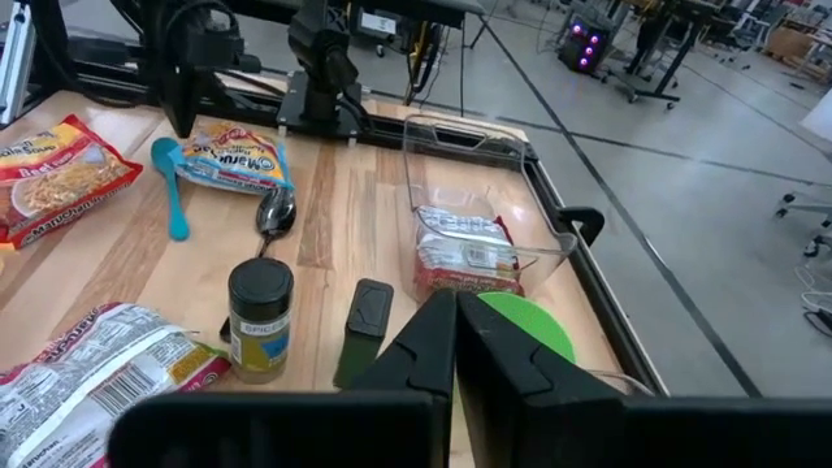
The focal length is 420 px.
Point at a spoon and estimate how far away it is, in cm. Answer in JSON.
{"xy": [165, 150], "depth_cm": 51.2}
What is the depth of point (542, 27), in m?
5.964
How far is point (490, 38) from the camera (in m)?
5.173
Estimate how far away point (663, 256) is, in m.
2.373
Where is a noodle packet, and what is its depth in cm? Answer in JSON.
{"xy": [65, 170], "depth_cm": 41.7}
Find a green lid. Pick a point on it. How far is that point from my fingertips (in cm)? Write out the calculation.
Where the fingertips would meet: pixel (458, 309), depth ≈ 10.9 cm
Green lid: pixel (518, 310), depth ≈ 44.0 cm
Forward = object depth - fingertip depth = 44.0 - 10.9 = 33.1 cm
Right of the fingertips ≈ 9.5 cm
Down from the fingertips ≈ 5.7 cm
Distance = √(forward² + right² + down²) = √(33.1² + 9.5² + 5.7²) = 34.9 cm
